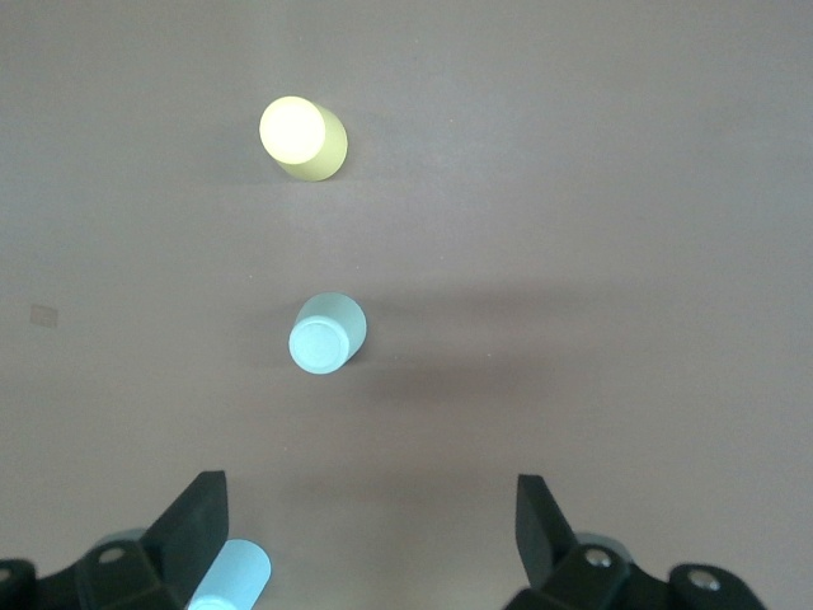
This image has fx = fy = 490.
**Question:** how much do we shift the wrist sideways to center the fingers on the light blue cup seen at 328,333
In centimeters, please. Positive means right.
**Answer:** -6.1

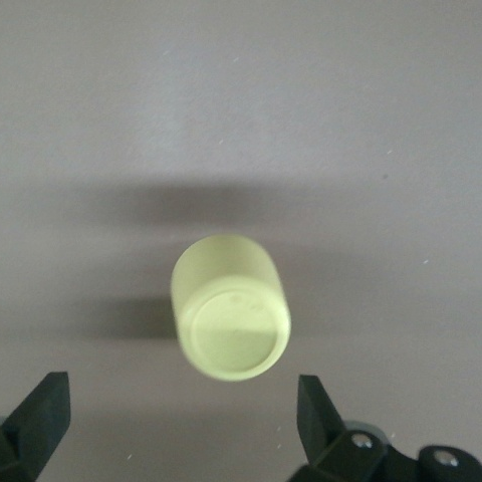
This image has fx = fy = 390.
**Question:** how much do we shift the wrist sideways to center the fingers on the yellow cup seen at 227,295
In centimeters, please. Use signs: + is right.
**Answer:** 1.8

